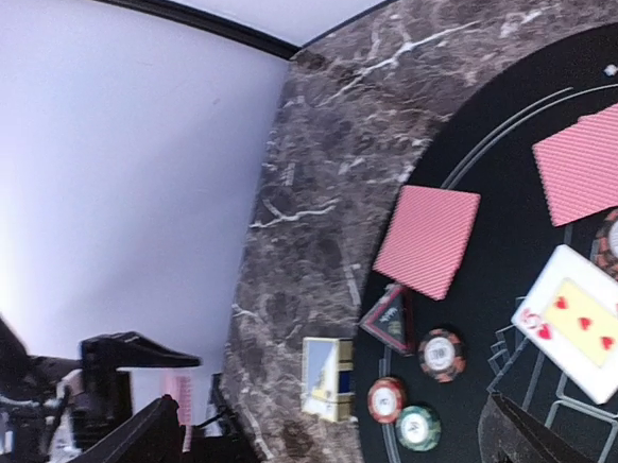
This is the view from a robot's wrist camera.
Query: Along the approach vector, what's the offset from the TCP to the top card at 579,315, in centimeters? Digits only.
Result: 8.7
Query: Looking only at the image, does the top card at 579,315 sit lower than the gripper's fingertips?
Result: no
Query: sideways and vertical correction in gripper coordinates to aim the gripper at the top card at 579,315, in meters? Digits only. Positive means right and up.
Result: [+0.155, -0.037]
